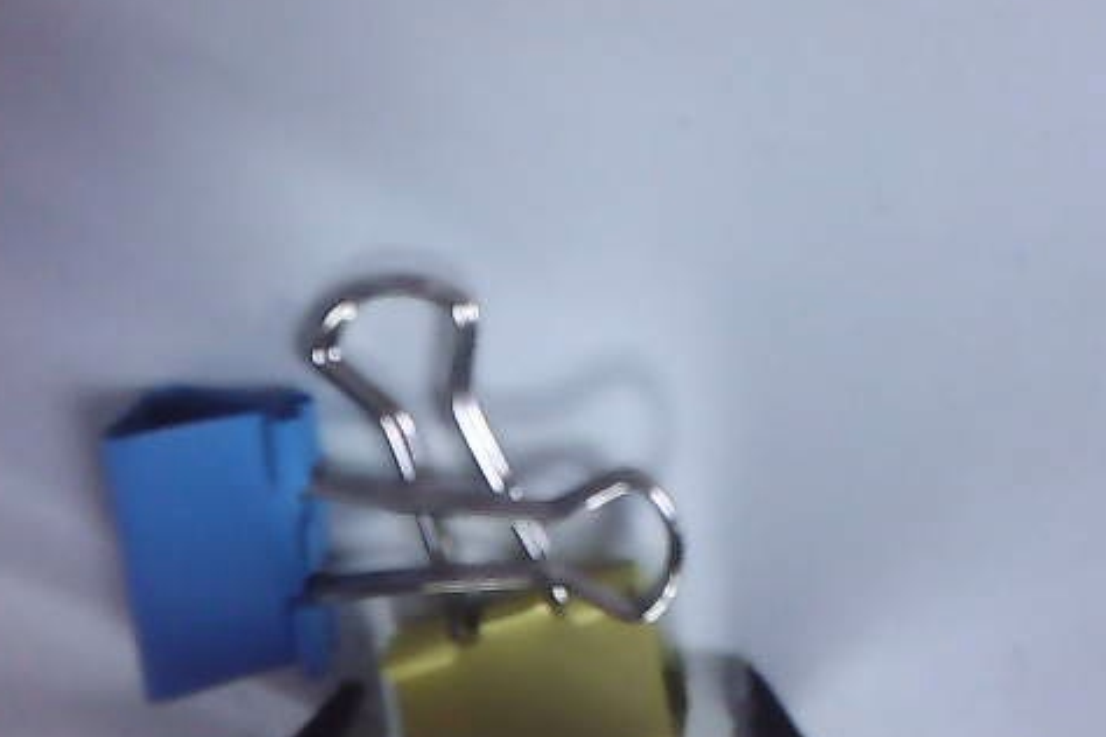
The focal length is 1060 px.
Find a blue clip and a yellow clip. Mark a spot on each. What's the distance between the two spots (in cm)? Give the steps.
Blue clip: at (208, 537), depth ≈ 8.9 cm
Yellow clip: at (535, 712), depth ≈ 9.4 cm
Gap in the image plane ≈ 3.2 cm
Depth gap = 9.4 − 8.9 = 0.5 cm
Straight-line distance = √(gap in the image plane² + depth gap²) = √(3.2² + 0.5²) = 3.2 cm
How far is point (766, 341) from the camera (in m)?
0.09
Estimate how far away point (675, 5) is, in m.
0.09
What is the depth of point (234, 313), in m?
0.09
